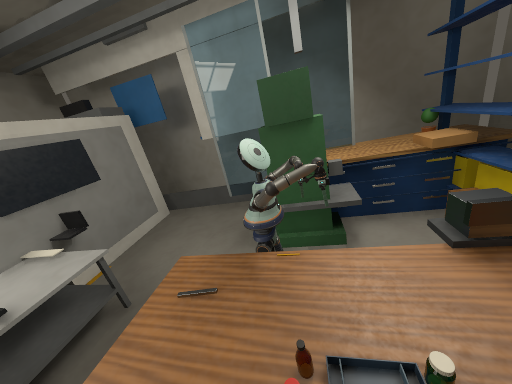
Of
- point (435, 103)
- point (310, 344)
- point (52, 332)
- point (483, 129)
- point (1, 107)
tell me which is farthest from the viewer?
point (1, 107)

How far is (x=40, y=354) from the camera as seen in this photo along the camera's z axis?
176.1 centimetres

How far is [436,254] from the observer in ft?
3.725

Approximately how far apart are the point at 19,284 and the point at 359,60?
614.1cm

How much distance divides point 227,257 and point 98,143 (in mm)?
3605

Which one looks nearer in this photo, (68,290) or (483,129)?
(68,290)

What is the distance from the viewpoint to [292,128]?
2.331 metres

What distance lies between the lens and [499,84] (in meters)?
3.764

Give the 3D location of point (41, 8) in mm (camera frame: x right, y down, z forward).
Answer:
(-3218, -2753, 2980)

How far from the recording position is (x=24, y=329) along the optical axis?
6.816ft

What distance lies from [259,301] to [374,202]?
2588 millimetres

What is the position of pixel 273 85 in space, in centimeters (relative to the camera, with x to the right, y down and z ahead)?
(18.9, -115.1, 214.8)

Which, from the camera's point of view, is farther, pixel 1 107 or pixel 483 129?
pixel 1 107

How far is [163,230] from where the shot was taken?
4.318 m

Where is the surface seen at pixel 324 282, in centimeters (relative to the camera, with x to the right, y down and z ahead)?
(38.8, 51.2, 112.4)

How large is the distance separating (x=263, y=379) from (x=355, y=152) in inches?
119.01

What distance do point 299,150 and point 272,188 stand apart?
4.819ft

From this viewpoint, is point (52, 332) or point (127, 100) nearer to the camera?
point (52, 332)

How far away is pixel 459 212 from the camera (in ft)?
3.829

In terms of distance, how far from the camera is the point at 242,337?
0.941 m

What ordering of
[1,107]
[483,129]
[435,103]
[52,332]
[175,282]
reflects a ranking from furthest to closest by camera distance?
[1,107], [435,103], [483,129], [52,332], [175,282]

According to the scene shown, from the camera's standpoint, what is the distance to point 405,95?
4.168 metres

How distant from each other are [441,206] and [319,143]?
2217mm
